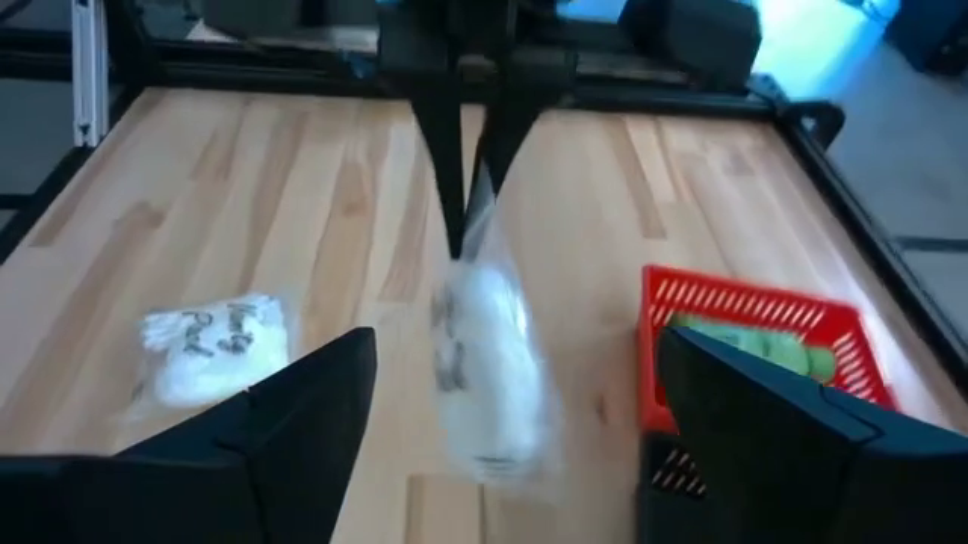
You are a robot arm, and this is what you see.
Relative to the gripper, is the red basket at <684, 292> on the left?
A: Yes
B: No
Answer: B
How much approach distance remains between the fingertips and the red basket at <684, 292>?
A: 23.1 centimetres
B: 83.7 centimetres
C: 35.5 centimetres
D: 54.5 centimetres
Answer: A
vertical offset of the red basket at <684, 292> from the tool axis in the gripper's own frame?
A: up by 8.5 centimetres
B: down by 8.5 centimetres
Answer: B
